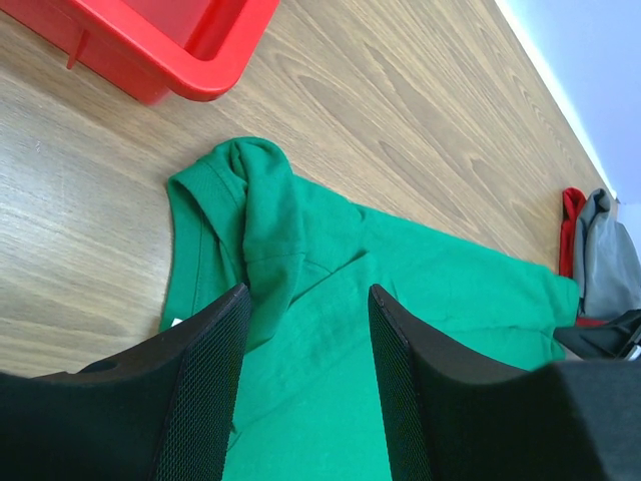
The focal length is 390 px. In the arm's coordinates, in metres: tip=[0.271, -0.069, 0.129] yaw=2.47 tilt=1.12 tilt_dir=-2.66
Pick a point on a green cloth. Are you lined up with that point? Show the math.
Green cloth: at (254, 224)
Where the gripper would land, going straight down: (192, 290)
Offset right in the image ~ 0.025 m
Offset up in the image ~ 0.039 m
Image right, in the arm's axes = (cos(yaw), sin(yaw)) = (cos(2.47), sin(2.47)) = (-0.783, 0.622)
Image up, in the arm's axes = (-sin(yaw), cos(yaw)) = (-0.622, -0.783)
Move = offset right * image right + offset up * image up = 0.025 * (-0.783, 0.622) + 0.039 * (-0.622, -0.783) = (-0.044, -0.015) m
Goal = tip + move = (0.271, -0.069) + (-0.044, -0.015) = (0.227, -0.084) m
Length of the move = sqrt((-0.044)**2 + (-0.015)**2) = 0.046 m
Lined up (within 0.02 m)? 0.046 >= 0.02, so no
